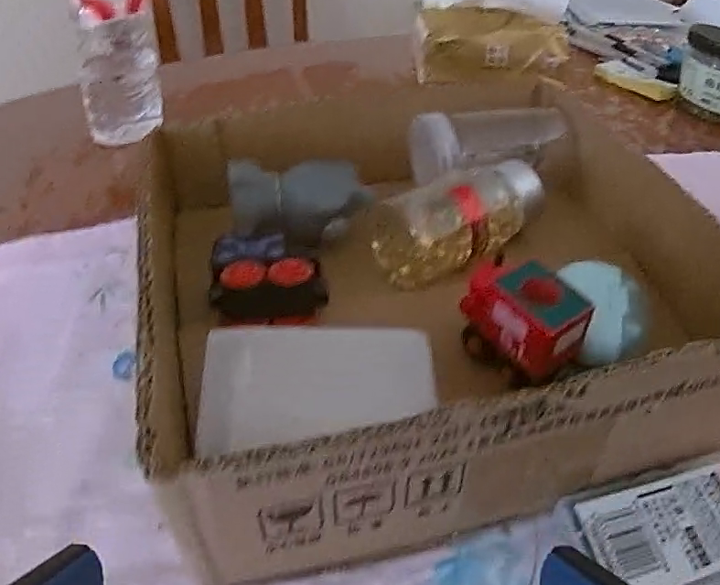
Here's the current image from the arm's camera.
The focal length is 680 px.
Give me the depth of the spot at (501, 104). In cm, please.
41.0 cm
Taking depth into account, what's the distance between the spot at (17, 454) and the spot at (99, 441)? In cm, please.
3.9 cm
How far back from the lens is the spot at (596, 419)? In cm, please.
21.7 cm
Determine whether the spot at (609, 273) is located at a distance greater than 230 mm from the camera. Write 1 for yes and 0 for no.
1
